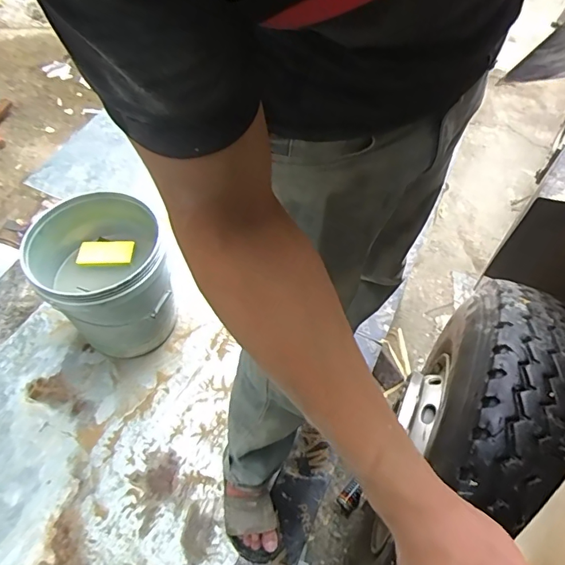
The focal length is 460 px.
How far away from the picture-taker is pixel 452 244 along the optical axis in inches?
90.05

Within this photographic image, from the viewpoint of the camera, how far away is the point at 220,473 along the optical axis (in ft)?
3.38

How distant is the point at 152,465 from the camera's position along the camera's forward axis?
3.382 ft

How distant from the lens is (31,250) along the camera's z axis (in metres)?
1.01

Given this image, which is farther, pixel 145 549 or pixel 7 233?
pixel 7 233

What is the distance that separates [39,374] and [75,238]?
353 mm

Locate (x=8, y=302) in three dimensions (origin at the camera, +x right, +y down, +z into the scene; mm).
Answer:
(-755, 55, 1262)

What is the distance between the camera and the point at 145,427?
1084 mm

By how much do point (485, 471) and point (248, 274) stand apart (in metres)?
0.72

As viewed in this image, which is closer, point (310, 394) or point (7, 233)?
point (310, 394)

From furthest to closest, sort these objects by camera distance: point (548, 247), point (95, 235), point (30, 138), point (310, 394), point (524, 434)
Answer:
point (30, 138) > point (548, 247) > point (95, 235) > point (524, 434) > point (310, 394)

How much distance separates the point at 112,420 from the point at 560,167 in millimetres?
1210

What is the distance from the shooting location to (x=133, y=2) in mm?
181

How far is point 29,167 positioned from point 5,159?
133 millimetres

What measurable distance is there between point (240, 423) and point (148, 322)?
1.408 feet

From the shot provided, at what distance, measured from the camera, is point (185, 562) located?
91.7cm

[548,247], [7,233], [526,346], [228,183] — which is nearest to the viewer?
[228,183]

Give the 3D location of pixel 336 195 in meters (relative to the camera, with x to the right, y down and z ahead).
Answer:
(0.058, -0.093, 0.487)

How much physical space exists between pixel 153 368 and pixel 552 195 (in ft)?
3.45

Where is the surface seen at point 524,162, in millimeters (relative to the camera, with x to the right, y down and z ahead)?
(1358, -673, 2567)

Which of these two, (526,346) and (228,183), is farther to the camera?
(526,346)

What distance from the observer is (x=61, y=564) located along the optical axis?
90.4cm

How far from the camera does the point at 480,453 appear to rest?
826 mm
